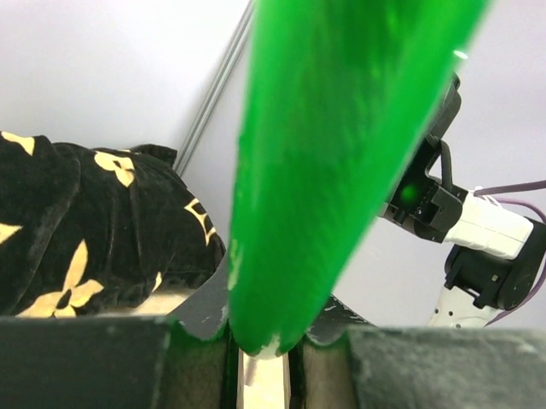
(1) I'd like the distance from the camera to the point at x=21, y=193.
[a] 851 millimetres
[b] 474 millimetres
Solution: b
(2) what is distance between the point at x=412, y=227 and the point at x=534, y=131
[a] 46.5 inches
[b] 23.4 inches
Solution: b
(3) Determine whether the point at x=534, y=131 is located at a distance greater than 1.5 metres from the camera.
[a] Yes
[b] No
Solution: b
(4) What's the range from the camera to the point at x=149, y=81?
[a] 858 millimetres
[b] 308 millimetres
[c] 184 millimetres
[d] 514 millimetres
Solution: a
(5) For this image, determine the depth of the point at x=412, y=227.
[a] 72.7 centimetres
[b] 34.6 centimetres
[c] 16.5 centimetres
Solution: b
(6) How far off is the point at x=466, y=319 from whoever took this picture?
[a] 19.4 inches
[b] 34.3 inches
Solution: a
